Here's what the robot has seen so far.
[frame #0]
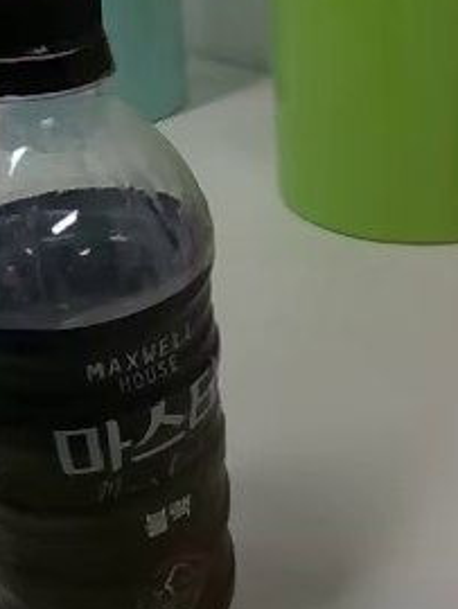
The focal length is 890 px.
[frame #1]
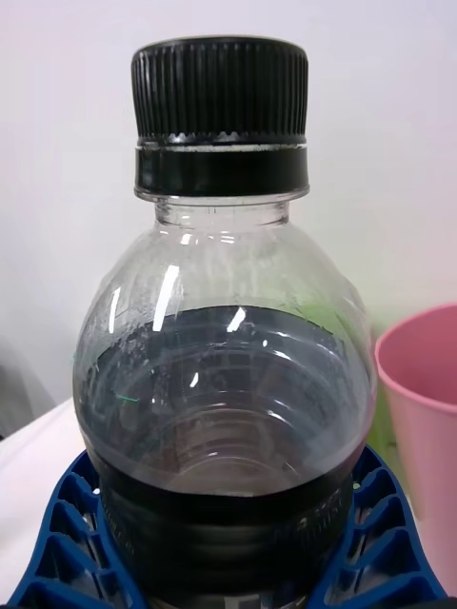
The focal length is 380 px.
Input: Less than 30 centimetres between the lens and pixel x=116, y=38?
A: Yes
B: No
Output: B
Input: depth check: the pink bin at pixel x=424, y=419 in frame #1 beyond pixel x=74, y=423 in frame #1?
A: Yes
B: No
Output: B
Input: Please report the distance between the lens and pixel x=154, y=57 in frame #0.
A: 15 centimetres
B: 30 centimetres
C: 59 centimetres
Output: C
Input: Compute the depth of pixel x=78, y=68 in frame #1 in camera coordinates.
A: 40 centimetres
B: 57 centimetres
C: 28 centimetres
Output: B
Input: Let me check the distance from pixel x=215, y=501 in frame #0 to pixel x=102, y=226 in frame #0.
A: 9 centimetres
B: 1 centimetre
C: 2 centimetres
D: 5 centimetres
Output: A
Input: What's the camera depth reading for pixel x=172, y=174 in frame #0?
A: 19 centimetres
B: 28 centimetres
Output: A
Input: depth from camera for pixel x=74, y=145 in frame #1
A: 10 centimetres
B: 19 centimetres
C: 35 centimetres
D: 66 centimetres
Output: D
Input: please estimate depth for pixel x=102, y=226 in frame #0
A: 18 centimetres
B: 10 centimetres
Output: A
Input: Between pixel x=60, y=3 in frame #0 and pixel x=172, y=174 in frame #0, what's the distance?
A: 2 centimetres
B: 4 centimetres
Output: B
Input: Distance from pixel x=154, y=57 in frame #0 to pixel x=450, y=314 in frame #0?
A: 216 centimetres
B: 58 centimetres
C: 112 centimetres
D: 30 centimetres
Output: D
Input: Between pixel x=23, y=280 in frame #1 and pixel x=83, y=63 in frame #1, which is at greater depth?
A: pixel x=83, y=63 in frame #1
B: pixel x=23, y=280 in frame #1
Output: B
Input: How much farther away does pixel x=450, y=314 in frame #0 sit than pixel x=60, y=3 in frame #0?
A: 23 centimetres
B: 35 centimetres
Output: A
